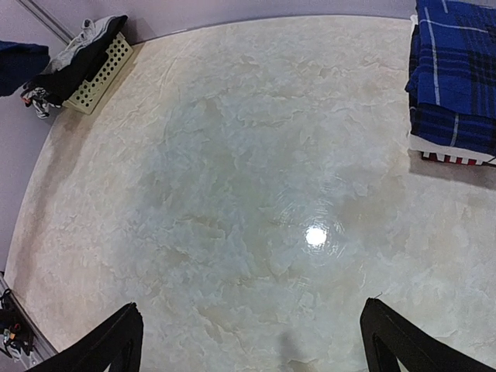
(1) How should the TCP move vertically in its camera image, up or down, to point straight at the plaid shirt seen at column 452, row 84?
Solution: up
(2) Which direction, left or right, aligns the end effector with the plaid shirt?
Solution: right
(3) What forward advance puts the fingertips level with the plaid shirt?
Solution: about 13.2cm
